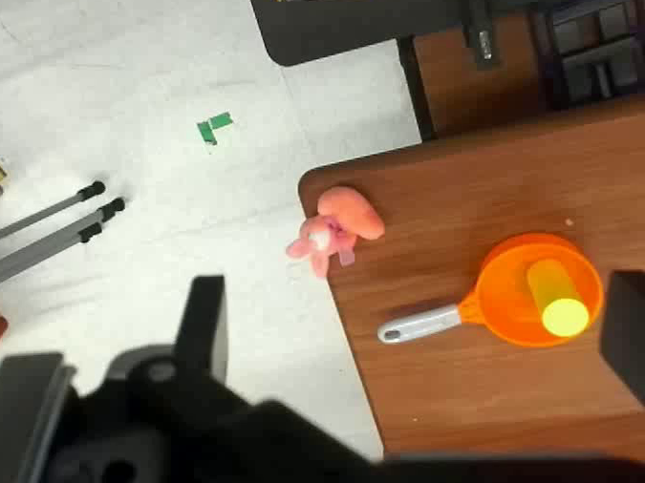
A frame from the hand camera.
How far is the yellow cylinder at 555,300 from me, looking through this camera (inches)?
19.4 in

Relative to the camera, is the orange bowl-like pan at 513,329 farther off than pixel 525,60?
no

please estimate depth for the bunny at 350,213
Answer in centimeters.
52.3 cm

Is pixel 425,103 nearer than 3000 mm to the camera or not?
yes

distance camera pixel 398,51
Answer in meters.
1.221 m

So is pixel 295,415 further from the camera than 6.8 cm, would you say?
yes

